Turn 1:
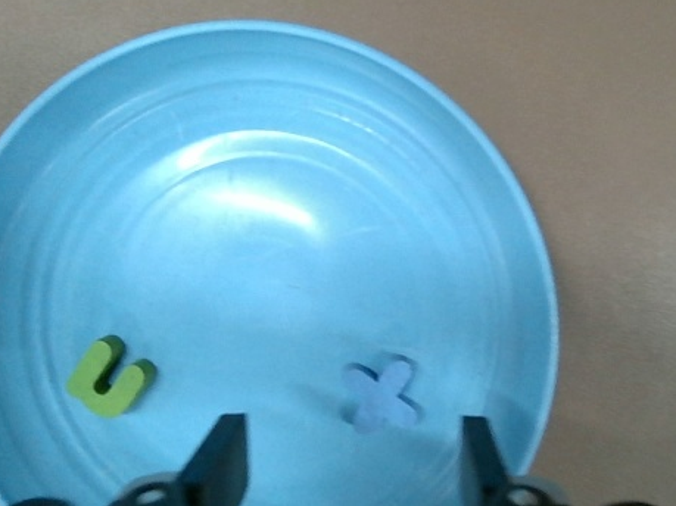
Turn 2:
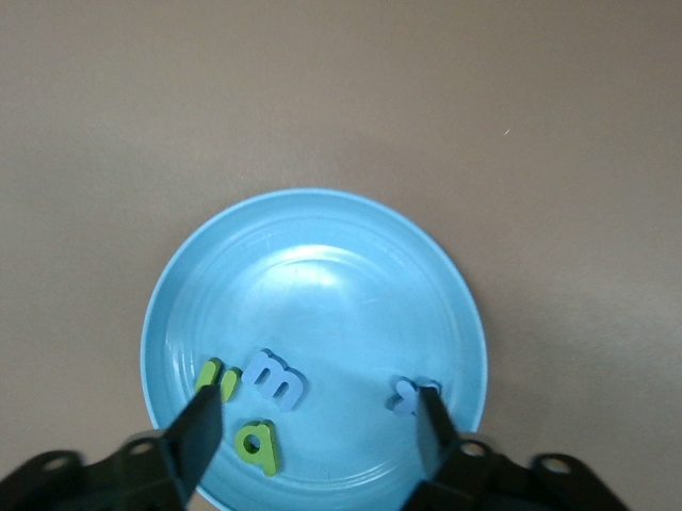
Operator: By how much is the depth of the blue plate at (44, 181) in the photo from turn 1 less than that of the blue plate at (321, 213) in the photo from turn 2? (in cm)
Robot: 4 cm
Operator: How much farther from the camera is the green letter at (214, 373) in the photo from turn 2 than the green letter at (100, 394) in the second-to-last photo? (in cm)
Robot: 5 cm
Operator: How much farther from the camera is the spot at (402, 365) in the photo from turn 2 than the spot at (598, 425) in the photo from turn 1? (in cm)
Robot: 5 cm
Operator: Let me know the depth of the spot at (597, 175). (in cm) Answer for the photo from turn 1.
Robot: 19 cm
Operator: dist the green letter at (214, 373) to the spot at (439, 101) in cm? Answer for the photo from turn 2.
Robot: 22 cm
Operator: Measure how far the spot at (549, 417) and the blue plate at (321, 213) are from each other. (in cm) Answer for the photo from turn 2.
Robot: 18 cm
